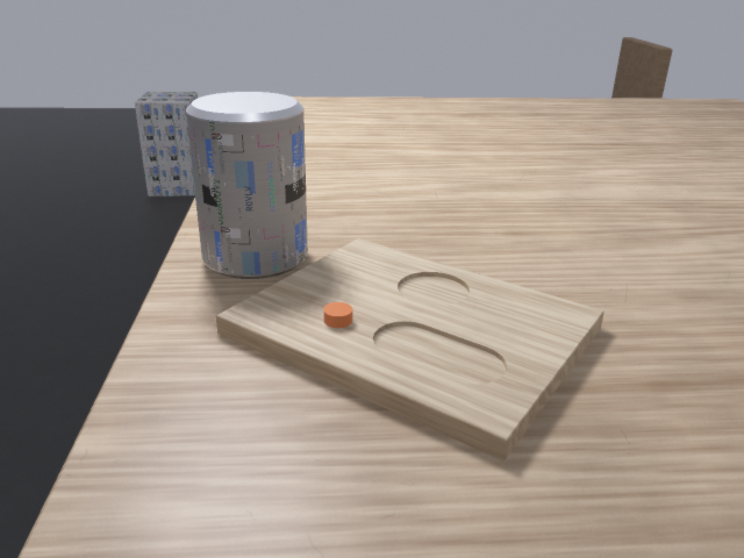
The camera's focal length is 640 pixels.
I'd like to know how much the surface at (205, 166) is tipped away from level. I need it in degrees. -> Approximately 90 degrees
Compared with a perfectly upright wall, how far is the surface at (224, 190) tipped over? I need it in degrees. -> Approximately 0 degrees
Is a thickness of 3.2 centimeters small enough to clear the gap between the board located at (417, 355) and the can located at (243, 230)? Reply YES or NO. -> NO
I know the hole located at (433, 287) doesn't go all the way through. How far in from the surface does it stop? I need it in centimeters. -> Approximately 0.3 centimeters
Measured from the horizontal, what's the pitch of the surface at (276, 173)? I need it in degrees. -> Approximately 90 degrees
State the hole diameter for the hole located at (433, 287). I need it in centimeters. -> Approximately 4.5 centimeters
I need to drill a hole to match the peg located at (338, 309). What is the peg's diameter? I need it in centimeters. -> Approximately 1.6 centimeters
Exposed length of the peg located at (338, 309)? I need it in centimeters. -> Approximately 0.7 centimeters
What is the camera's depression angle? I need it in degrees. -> Approximately 27 degrees
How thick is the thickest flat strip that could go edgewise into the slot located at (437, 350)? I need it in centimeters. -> Approximately 3.7 centimeters
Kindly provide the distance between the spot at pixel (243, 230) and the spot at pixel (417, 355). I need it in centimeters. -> Approximately 14.7 centimeters
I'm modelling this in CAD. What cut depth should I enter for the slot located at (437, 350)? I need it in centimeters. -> Approximately 0.3 centimeters
